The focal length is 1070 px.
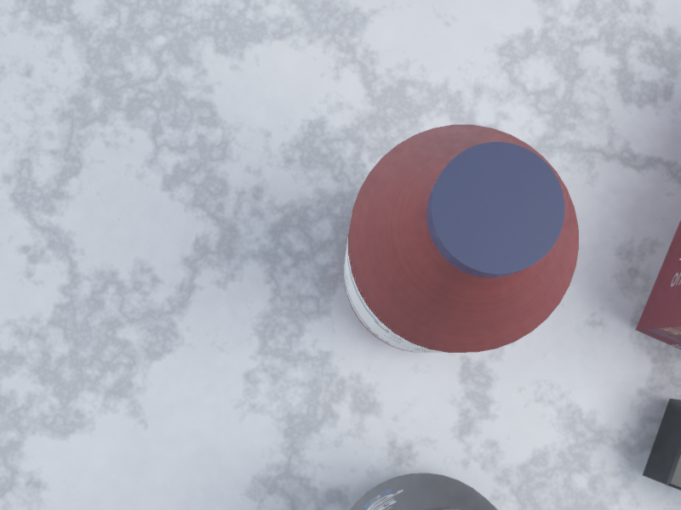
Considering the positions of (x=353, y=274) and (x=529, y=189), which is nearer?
(x=529, y=189)

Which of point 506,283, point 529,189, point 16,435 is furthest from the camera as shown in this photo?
point 16,435

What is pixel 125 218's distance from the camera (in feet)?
1.465

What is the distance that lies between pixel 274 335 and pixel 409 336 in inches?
5.97

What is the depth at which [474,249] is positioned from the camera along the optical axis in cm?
23.9

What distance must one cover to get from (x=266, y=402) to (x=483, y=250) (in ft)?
0.720

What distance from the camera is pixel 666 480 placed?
0.407m

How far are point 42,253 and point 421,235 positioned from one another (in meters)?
0.230

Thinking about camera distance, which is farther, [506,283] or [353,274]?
[353,274]

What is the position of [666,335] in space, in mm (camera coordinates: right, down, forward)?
(128, 32, 421)

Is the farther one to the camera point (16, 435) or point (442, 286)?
point (16, 435)

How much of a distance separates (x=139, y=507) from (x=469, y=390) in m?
0.143

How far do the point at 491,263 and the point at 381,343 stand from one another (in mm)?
207

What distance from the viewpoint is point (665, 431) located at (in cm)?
43.0

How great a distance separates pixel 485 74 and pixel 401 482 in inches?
6.84

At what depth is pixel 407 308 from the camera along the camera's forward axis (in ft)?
0.946

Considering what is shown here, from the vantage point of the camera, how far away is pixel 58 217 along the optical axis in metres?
0.446

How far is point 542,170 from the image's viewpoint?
0.241 meters

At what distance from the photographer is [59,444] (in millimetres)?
438

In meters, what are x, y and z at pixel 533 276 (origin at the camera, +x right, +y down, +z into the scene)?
(0.049, 0.006, 0.273)

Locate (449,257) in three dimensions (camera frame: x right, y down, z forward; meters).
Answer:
(0.025, 0.001, 0.246)

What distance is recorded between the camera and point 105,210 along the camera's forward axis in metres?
0.447

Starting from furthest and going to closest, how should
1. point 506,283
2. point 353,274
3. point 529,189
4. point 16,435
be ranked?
point 16,435, point 353,274, point 506,283, point 529,189
